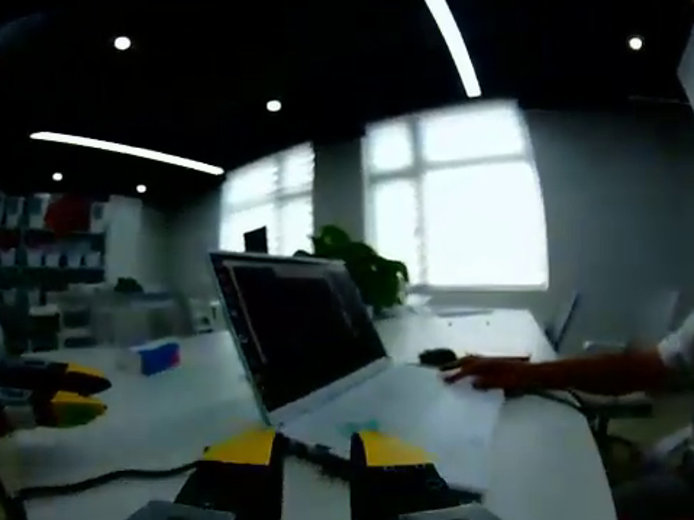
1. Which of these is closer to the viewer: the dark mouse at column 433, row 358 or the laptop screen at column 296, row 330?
laptop screen
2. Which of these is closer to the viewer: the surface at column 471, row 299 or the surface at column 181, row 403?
surface at column 181, row 403
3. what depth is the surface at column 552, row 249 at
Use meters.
2.18
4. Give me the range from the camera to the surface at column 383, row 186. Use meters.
3.10
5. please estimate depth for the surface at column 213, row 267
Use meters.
0.37
